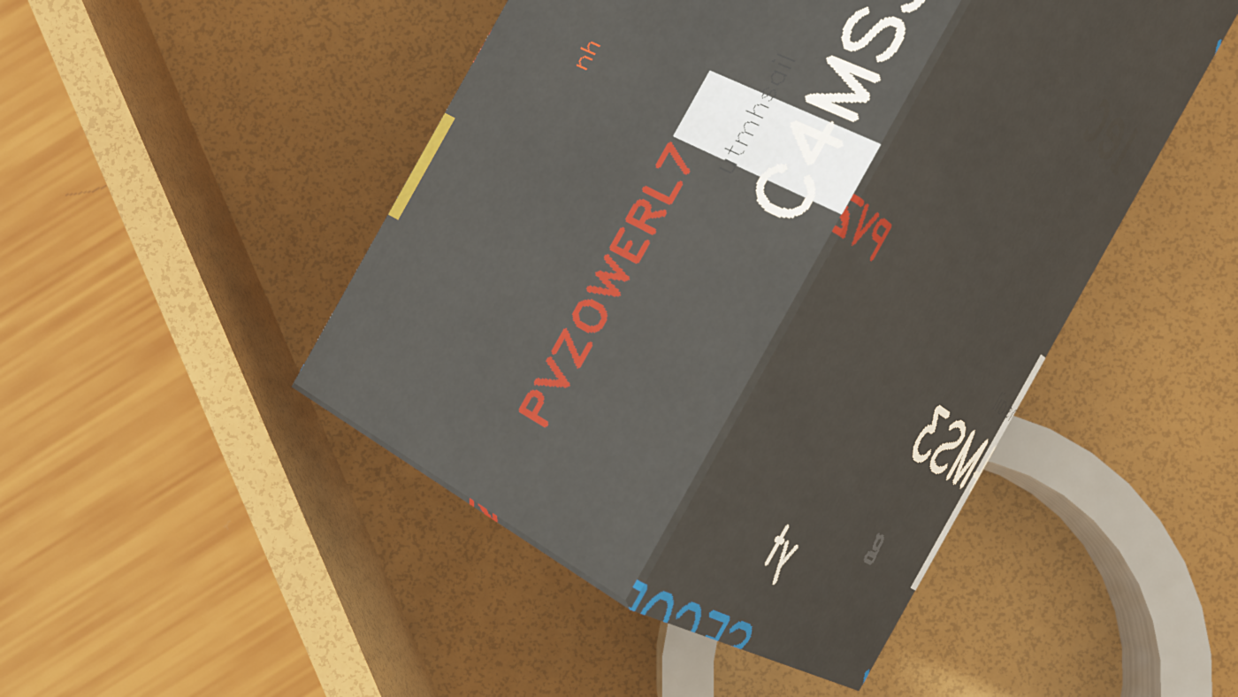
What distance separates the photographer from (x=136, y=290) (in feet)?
1.207

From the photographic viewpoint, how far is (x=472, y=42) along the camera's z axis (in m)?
0.369

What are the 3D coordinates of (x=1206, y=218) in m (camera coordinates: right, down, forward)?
(0.108, -0.024, 0.370)

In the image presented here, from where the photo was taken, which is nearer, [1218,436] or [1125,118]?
[1125,118]

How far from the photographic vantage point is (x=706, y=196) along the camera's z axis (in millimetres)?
269

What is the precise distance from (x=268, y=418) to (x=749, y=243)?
3.21 inches

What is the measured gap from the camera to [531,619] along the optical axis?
0.363 m

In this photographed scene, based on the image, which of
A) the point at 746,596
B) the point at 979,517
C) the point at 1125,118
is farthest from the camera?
the point at 979,517

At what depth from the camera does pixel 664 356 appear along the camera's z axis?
0.265m

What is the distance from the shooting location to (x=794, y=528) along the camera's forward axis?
28.0cm

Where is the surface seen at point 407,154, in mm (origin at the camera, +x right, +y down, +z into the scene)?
(-39, -35, 367)

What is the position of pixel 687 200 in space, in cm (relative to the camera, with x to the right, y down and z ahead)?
(0.9, -2.0, 27.0)

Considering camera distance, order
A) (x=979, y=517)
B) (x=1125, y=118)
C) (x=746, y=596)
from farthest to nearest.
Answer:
(x=979, y=517) → (x=1125, y=118) → (x=746, y=596)

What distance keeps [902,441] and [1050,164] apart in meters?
0.045

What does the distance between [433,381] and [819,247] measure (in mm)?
60

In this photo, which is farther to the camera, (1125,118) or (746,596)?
(1125,118)

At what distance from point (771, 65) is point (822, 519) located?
65 millimetres

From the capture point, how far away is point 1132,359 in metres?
0.368

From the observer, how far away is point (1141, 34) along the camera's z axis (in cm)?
29.6

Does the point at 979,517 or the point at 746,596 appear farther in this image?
the point at 979,517

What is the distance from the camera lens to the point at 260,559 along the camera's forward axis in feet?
1.199

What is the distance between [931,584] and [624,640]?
0.185 feet
